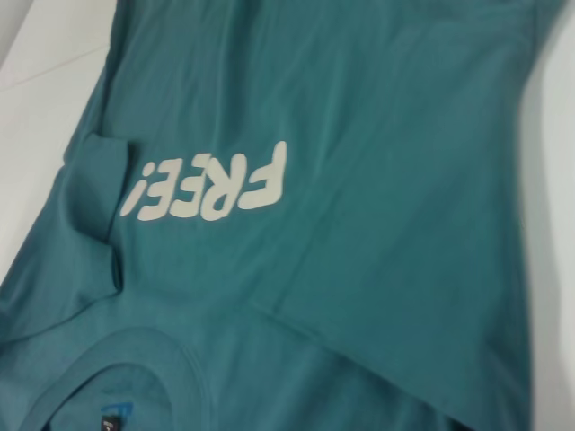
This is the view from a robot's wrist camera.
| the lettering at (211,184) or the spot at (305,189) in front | the spot at (305,189) |
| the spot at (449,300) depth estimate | 24.7cm |
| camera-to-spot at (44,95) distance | 69.2cm |
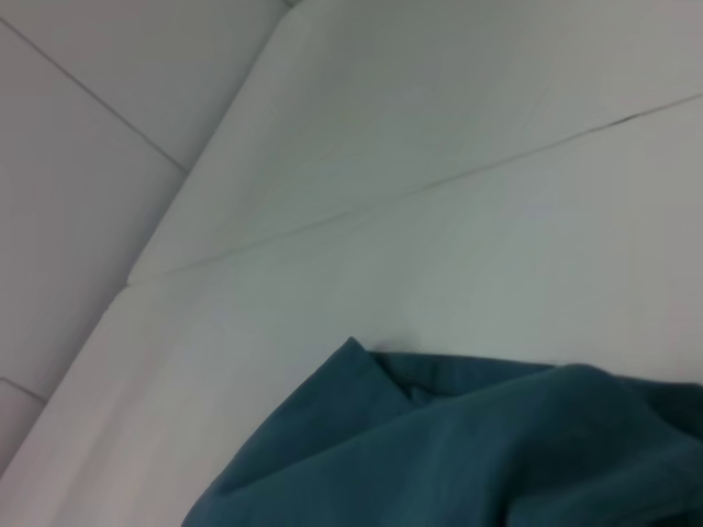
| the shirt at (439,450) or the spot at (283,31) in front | the shirt at (439,450) |
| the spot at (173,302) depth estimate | 73.9cm |
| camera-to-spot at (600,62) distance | 45.2cm |
